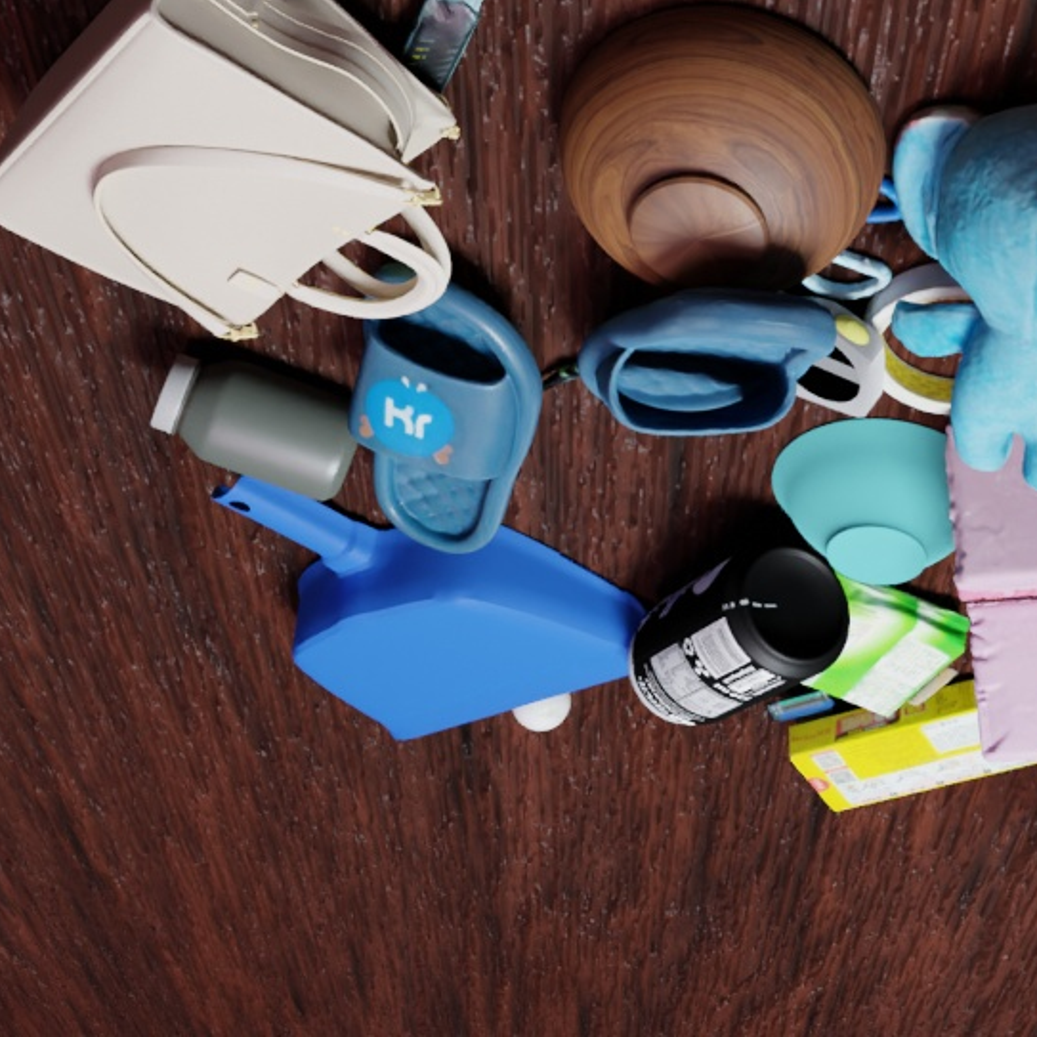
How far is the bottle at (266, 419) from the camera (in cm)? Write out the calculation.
Edges: (160, 390), (354, 455)
Physical size ≈ 11.3 cm
Size in the image = √((354 - 160)² + (455 - 390)²) = 205 px
Focal length ≈ 1750 px
Depth = focal length · physical size / size in the image = 1750 · 11.3 / 205 = 96.5 cm
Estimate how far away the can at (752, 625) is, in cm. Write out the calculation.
Edges: (631, 685), (839, 581)
Physical size ≈ 13.6 cm
Size in the image = √((839 - 631)² + (685 - 581)²) = 233 px
Depth = focal length · physical size / size in the image = 1750 · 13.6 / 233 = 102.1 cm
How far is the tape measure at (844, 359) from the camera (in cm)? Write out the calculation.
Edges: (841, 304), (841, 414)
Physical size ≈ 5.5 cm
Size in the image = 414 - 304 = 110 px
Depth = focal length · physical size / size in the image = 1750 · 5.5 / 110 = 87.5 cm
